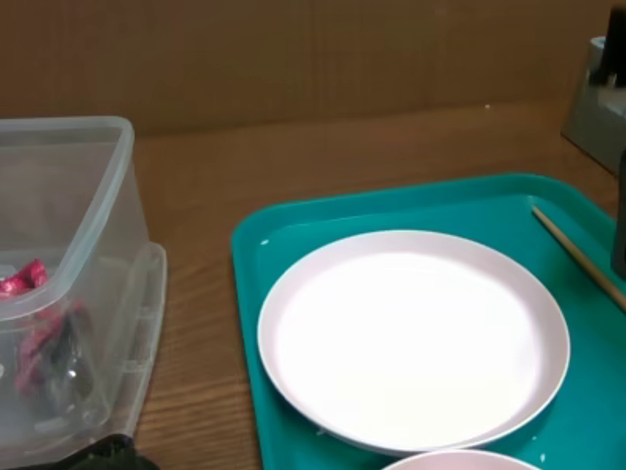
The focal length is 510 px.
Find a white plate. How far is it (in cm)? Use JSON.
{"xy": [413, 339], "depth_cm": 32.0}
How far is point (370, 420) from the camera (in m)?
0.272
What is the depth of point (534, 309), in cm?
33.0
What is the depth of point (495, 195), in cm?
46.3
